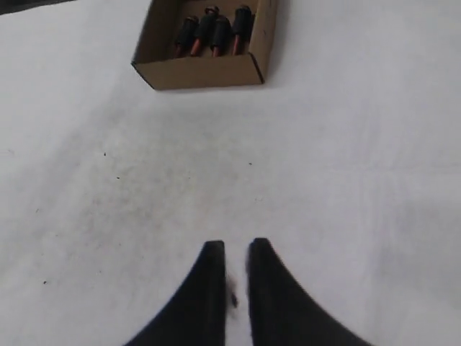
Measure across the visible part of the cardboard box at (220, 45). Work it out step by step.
Physical size ~ 15.4 cm
Edges: (137, 45), (271, 45)
Size in the image = 271 - 137 = 134 px
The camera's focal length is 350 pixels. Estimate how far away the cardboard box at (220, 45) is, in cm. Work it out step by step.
Depth = focal length * physical size / size in the image = 350 * 15.4 / 134 = 40.2 cm
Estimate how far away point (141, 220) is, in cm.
36.6
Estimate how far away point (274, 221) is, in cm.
32.4
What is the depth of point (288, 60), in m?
0.40
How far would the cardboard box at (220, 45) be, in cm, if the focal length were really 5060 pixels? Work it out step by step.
Depth = focal length * physical size / size in the image = 5060 * 15.4 / 134 = 581.5 cm
